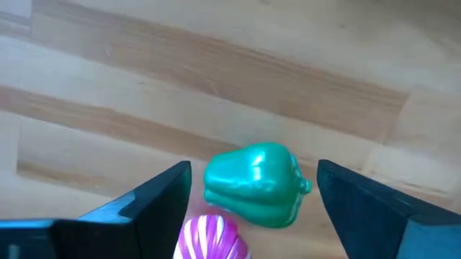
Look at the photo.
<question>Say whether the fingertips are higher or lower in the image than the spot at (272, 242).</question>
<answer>higher</answer>
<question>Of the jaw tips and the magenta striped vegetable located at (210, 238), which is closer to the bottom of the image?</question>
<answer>the magenta striped vegetable located at (210, 238)</answer>
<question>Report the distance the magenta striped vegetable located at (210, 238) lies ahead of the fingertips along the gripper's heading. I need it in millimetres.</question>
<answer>6mm</answer>
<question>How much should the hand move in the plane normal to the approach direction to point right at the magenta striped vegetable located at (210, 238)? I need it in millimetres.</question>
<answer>23mm left; 47mm down</answer>
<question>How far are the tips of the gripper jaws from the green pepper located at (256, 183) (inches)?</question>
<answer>0.3in</answer>
